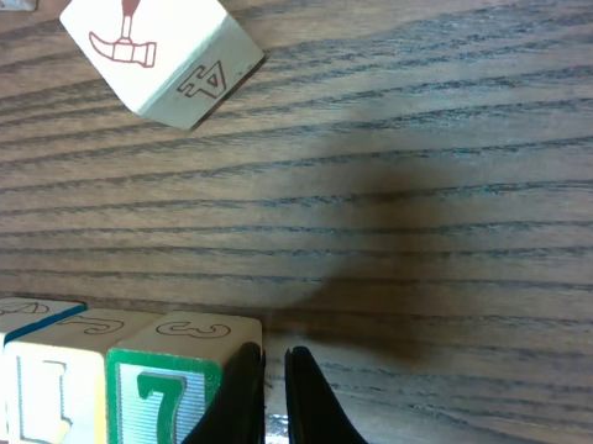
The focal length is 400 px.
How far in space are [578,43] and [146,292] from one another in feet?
0.44

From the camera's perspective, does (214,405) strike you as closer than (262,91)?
Yes

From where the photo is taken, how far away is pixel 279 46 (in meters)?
0.11

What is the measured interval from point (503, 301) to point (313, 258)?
5.0cm

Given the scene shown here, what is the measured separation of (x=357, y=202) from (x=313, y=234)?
15mm

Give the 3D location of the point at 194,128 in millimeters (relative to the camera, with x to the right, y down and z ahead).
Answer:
(-30, -27, 116)

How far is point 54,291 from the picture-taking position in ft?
0.43

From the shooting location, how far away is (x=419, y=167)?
104 millimetres

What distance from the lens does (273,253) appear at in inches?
4.48

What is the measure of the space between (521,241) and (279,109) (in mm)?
71

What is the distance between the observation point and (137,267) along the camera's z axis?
0.406 feet

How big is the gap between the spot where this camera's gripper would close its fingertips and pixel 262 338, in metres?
0.02

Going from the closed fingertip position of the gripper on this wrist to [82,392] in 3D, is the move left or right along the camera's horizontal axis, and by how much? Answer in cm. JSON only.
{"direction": "left", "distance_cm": 5.0}

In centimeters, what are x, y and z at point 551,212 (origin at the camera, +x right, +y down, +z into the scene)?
(6.2, -0.2, 9.8)

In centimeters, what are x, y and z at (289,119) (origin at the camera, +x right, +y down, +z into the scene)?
(-0.2, -2.8, 11.0)

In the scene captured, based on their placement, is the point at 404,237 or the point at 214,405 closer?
the point at 214,405

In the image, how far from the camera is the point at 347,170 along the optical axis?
4.24 inches

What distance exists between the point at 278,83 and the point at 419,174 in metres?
0.04

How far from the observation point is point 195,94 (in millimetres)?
99

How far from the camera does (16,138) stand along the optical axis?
0.13 metres

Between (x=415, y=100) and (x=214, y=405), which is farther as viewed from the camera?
(x=415, y=100)

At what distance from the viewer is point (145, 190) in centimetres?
12.1

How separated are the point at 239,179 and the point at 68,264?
0.215 feet

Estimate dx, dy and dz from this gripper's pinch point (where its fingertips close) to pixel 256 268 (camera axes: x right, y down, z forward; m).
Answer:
(-0.009, -0.021, 0.020)

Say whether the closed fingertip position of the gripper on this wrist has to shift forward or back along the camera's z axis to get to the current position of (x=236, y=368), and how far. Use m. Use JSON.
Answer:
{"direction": "back", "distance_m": 0.017}
